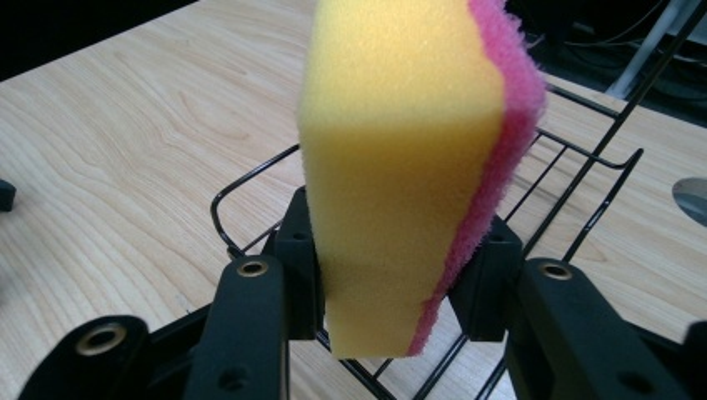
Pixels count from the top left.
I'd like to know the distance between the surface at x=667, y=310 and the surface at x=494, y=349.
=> roughly 0.101 m
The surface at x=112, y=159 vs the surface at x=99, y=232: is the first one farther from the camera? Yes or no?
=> yes
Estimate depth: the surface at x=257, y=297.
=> roughly 0.063 m
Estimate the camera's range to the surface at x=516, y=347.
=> roughly 0.072 m
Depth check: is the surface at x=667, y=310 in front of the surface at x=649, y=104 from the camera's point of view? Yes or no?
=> yes
